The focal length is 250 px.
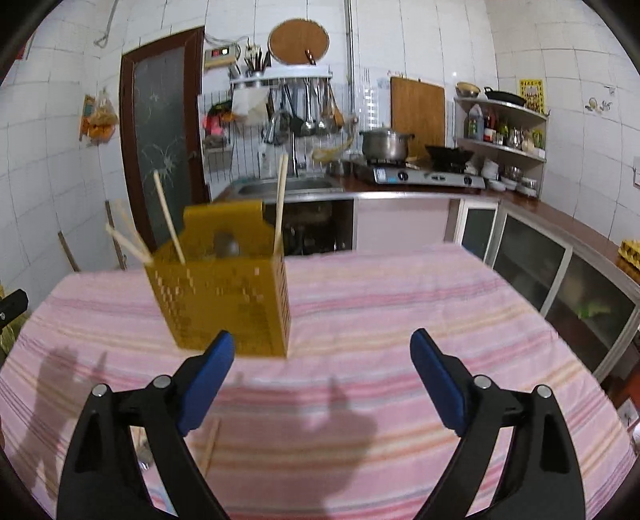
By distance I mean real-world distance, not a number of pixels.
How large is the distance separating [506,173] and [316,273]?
5.983 ft

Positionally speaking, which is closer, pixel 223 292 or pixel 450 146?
pixel 223 292

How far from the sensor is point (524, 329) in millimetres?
257

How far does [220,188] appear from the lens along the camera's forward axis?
1422mm

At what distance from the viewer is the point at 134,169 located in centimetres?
124.3

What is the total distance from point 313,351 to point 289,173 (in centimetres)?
130.1

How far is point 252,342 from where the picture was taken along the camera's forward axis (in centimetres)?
26.3

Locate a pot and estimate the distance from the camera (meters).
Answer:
(386,144), 1.073 meters

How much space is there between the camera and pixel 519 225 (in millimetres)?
1009

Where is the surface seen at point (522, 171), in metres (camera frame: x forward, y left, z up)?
(1.270, -1.493, 0.679)

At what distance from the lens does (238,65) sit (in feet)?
3.423

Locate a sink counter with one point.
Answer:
(288, 188)

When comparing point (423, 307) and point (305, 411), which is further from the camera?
point (423, 307)

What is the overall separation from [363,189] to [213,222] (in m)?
0.892

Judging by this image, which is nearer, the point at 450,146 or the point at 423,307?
the point at 423,307

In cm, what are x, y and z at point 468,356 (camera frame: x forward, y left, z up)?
(24.5, -18.0, -11.4)

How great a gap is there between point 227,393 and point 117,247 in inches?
74.70

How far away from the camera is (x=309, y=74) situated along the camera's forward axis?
1114 mm

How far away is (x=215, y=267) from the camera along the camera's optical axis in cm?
22.0
